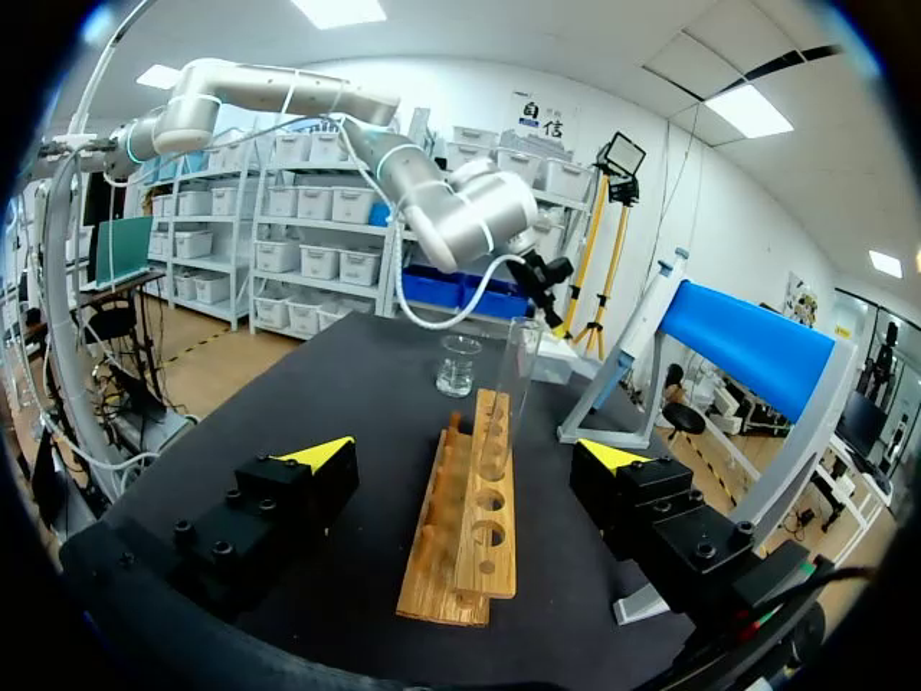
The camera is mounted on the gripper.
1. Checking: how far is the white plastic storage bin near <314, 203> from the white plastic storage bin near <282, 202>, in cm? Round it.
approximately 32 cm
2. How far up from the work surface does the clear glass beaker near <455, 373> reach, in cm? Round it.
approximately 8 cm
